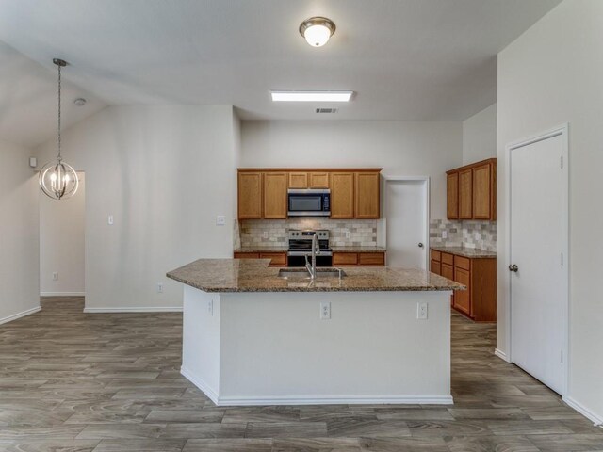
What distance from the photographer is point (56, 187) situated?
3939mm

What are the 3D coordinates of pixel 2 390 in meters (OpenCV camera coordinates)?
(-2.38, 1.31, 2.65)

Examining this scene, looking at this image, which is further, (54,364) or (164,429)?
(54,364)

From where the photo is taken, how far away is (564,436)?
2.08 metres

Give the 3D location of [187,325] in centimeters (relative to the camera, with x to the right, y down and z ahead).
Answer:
(-101, 87, 293)

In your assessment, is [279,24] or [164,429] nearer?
[164,429]

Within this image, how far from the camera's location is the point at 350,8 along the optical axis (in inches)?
102

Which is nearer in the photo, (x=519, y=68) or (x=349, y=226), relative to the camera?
(x=519, y=68)

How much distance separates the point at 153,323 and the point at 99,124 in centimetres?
299

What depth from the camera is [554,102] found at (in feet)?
8.59

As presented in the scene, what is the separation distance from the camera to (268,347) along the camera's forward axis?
2455 mm

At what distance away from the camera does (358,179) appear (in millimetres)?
5418

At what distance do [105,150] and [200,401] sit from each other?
4016 mm

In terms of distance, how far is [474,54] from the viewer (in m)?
3.31

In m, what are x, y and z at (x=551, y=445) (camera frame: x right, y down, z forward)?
(1.50, 1.32, 2.00)

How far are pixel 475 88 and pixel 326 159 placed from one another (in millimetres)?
2378

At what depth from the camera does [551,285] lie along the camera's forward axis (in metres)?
2.65

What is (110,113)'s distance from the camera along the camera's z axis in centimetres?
488

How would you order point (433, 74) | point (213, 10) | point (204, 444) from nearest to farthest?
point (204, 444)
point (213, 10)
point (433, 74)

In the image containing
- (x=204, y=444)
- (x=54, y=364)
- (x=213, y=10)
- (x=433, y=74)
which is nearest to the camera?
(x=204, y=444)

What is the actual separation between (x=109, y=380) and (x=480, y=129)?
575 cm

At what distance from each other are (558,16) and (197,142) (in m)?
4.23

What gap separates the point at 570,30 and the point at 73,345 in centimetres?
535
